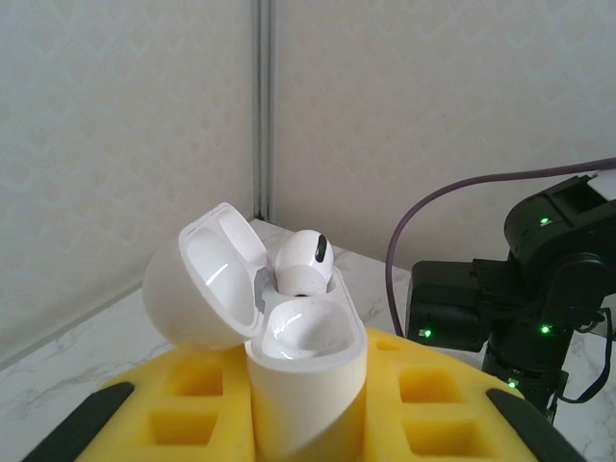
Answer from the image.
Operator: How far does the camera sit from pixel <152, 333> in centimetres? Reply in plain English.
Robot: That's 53.7 cm.
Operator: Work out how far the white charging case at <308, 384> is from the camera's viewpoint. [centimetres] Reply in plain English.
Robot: Around 6.0 cm.
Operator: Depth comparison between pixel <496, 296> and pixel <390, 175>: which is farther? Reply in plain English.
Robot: It would be pixel <390, 175>.
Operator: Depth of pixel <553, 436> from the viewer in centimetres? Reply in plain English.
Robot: Somewhere near 5.4 cm.
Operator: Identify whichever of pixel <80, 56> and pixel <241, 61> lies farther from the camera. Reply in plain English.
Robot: Pixel <241, 61> is farther.
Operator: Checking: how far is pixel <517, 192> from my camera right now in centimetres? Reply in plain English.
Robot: Roughly 63.6 cm.
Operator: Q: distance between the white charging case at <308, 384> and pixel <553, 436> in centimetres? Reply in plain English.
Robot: Looks like 3.6 cm.
